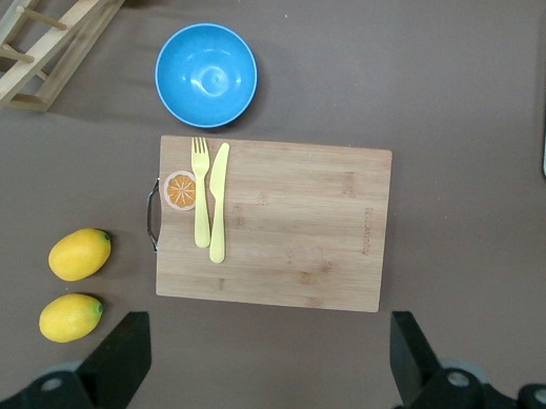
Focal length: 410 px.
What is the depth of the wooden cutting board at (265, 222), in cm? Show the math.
True size: about 32.0 cm
Edges: (162, 215), (384, 231)
Size in the image = sqrt((384 - 162)^2 + (231 - 215)^2) = 223 px
Depth = focal length * true size / size in the image = 410 * 32.0 / 223 = 58.8 cm
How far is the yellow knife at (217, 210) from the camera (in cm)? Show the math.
True size: about 16.5 cm
Edges: (215, 262), (220, 147)
Size in the image = sqrt((220 - 215)^2 + (262 - 147)^2) = 115 px
Depth = focal length * true size / size in the image = 410 * 16.5 / 115 = 58.8 cm
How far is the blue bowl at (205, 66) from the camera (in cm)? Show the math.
True size: about 13.5 cm
Edges: (206, 23), (206, 127)
Size in the image = 127 - 23 = 104 px
Depth = focal length * true size / size in the image = 410 * 13.5 / 104 = 53.2 cm
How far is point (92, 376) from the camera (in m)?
0.113
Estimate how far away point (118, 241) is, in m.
0.605
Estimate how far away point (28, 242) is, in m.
0.610
